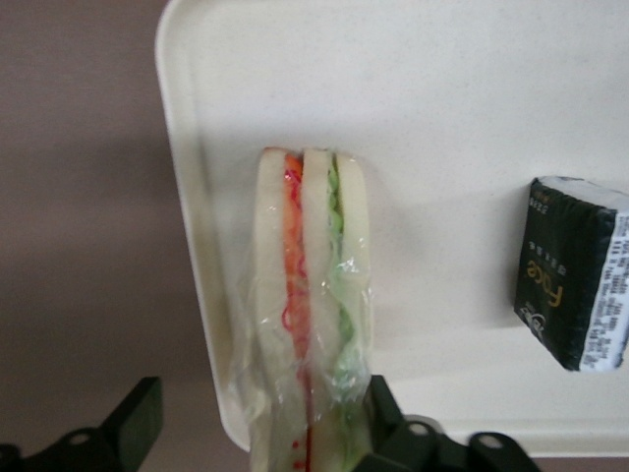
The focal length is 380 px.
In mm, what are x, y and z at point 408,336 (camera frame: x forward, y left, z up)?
(224, -53, -56)

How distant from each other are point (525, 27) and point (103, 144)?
208 millimetres

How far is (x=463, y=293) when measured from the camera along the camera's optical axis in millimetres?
212

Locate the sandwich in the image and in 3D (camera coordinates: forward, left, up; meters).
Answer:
(313, 305), at (0.142, 0.002, -0.024)

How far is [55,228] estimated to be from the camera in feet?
0.70

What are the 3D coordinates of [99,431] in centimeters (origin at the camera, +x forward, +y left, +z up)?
(10.6, 6.1, -5.3)

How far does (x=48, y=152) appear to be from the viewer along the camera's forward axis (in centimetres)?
19.8

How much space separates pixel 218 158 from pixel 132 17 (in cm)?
7.3

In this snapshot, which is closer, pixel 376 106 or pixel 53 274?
pixel 376 106

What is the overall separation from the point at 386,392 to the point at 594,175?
15.0 centimetres

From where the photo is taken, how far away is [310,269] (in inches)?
5.74

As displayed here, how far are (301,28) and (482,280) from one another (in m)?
0.16

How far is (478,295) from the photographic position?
212 millimetres

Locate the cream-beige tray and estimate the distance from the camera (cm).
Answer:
(472,118), 18.0 cm

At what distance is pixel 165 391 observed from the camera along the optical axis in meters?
0.25

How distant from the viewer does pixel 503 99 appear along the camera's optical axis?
0.18 metres

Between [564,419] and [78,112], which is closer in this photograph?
[78,112]

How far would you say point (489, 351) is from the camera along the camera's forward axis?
22.5cm

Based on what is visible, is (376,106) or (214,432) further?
(214,432)
